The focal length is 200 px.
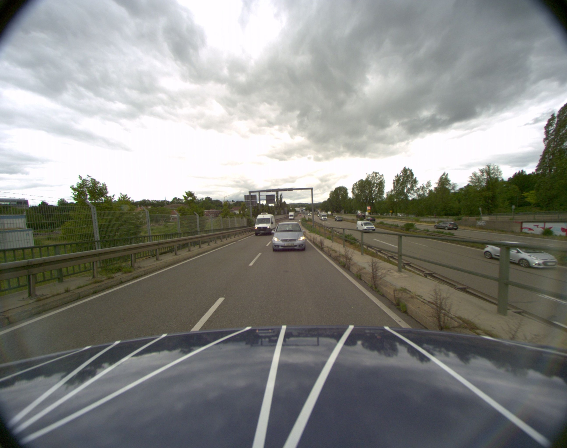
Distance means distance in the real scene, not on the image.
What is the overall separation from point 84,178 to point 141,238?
10.3 feet

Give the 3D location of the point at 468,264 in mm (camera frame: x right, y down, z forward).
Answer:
(13671, 2813, 14786)

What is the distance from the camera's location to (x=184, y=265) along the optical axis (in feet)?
27.9

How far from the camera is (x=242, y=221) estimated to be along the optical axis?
27160 millimetres

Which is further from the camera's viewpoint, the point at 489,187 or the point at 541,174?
the point at 489,187

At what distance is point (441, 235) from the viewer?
25.3 meters

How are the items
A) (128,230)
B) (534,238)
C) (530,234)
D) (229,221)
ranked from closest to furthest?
(128,230), (229,221), (534,238), (530,234)

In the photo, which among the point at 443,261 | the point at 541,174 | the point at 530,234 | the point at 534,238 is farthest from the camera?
the point at 541,174

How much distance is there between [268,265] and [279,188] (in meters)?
29.0

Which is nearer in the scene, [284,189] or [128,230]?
[128,230]

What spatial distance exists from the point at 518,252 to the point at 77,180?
88.6 ft

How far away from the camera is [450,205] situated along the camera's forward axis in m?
62.4

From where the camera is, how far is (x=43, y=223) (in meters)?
5.08

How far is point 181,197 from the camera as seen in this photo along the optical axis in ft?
52.6

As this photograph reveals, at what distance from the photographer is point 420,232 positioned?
96.7 feet

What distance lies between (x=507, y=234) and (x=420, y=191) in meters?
50.7

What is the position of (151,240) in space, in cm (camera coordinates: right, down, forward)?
(-597, 64, 892)

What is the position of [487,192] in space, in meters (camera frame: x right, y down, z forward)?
(47.40, -7.87, 46.59)

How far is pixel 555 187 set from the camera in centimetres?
3140

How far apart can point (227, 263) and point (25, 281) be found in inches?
206

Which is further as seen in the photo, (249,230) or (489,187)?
(489,187)

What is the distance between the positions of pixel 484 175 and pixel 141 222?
6779cm

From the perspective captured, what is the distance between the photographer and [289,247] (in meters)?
10.2
